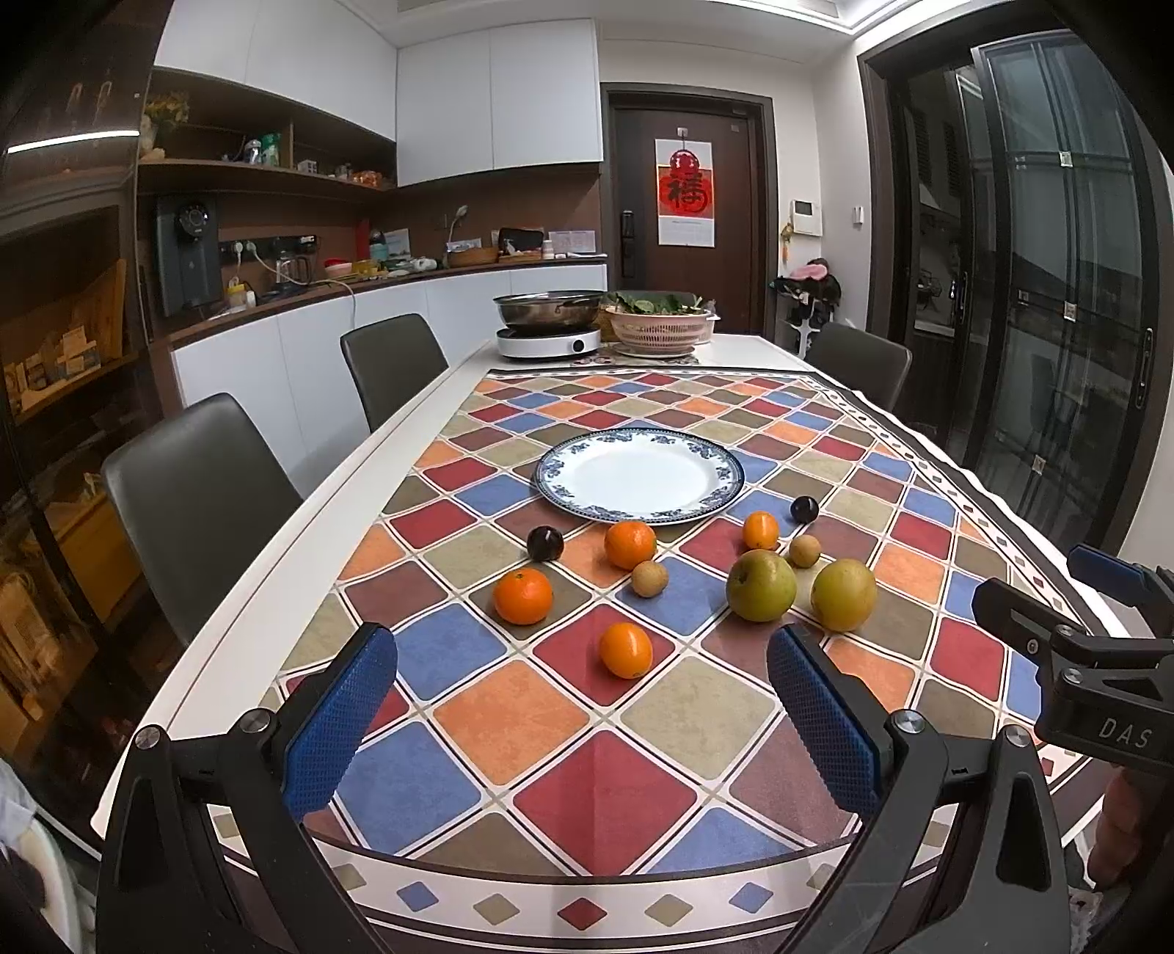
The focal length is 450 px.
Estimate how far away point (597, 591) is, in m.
0.328
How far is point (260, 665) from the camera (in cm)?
25.2
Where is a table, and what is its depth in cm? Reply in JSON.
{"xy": [309, 558], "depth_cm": 36.8}
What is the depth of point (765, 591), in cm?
26.6
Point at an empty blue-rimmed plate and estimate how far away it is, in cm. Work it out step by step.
Pixel: (639, 478)
Opposite edges: (537, 465), (743, 484)
Apparent size = sqrt((743 - 537)**2 + (484 - 465)**2) = 207 px
Physical size ~ 21.8 cm
Depth = focal length * physical size / apparent size = 450 * 21.8 / 207 = 47.4 cm
